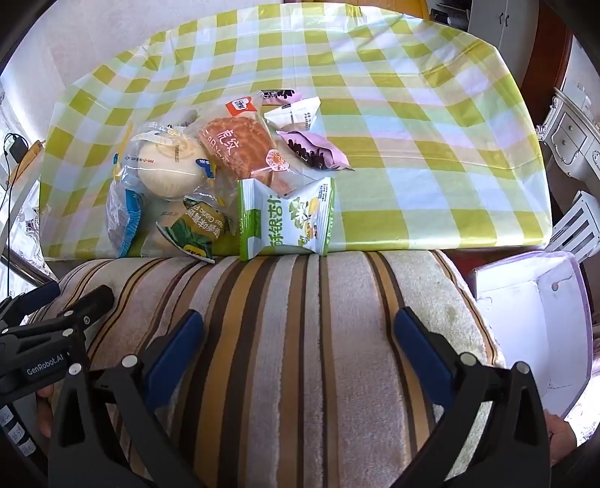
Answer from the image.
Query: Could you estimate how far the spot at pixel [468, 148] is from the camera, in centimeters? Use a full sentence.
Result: Along the camera's viewing axis, the spot at pixel [468, 148] is 24.1 centimeters out.
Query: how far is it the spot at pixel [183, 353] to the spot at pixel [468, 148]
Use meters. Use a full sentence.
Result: The spot at pixel [468, 148] lies at a distance from the spot at pixel [183, 353] of about 0.379 meters.
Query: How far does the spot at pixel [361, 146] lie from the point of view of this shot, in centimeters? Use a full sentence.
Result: The camera is separated from the spot at pixel [361, 146] by 24.0 centimeters.
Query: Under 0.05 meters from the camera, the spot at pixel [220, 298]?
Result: No
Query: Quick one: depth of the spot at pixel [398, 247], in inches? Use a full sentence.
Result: The range from the camera to the spot at pixel [398, 247] is 7.2 inches.
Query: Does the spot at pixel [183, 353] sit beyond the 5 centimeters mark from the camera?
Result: Yes
